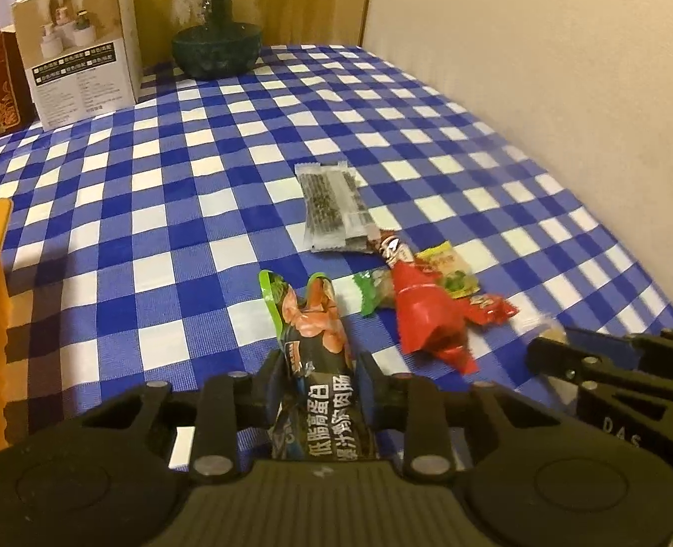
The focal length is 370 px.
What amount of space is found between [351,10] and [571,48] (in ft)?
1.357

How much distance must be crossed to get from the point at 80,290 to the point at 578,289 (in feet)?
1.207

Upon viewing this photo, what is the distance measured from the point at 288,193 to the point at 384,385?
8.23 inches

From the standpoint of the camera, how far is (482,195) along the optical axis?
316mm

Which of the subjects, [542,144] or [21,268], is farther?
[542,144]

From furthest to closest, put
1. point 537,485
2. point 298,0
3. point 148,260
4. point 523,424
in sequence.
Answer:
point 298,0 > point 148,260 > point 523,424 > point 537,485

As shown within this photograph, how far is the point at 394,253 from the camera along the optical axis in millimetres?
230

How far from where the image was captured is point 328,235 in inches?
9.36

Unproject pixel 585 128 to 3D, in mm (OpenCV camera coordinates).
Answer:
(266, -151, 305)

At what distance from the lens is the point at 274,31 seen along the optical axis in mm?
517

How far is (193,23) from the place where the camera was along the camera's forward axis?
366 mm

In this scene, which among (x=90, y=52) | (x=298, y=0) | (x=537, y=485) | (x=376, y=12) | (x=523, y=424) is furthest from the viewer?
(x=376, y=12)

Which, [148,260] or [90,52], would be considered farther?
[90,52]

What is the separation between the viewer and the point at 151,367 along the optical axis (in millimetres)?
178

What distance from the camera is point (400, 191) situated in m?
0.303

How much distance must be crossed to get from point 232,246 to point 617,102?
0.382 metres

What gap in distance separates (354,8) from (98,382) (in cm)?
67.1

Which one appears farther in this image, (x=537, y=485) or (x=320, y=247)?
(x=320, y=247)

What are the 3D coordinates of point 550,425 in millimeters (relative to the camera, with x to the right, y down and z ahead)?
(51, 36, 72)

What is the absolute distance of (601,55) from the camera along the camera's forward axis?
251 mm

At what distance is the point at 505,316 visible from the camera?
0.724 ft

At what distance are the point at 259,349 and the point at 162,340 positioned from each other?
0.056 m

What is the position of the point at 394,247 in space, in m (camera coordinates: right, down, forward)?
(0.037, -0.016, 0.233)
